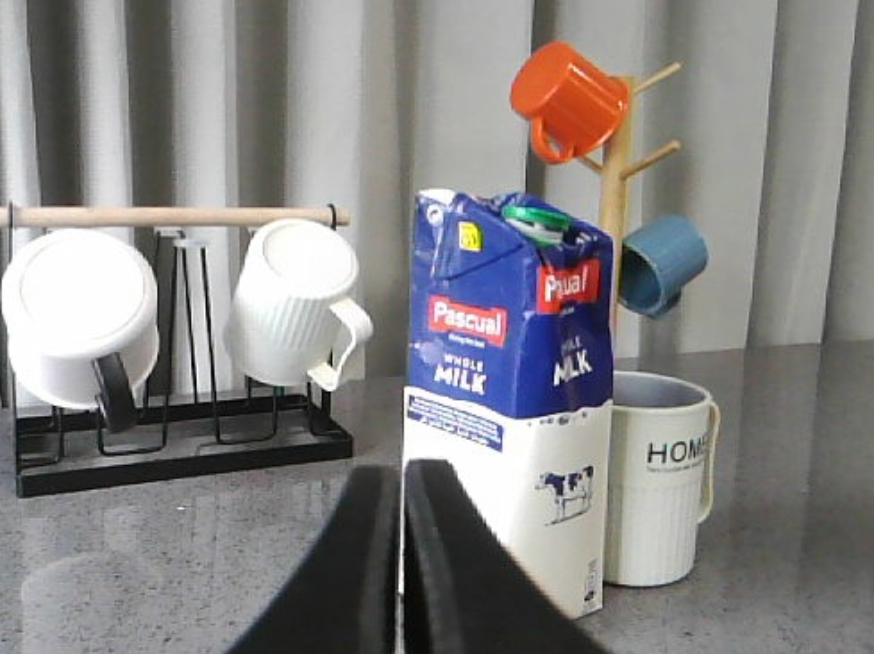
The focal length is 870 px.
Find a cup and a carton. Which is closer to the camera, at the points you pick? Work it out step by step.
Cup: at (667, 420), depth ~ 42.9 cm
Carton: at (508, 395), depth ~ 36.9 cm
Depths: 36.9 < 42.9
Closer: carton
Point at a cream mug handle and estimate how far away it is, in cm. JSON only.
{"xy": [356, 322], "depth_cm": 56.5}
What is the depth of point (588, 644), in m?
0.072
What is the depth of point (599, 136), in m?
0.702
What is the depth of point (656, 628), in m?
0.414
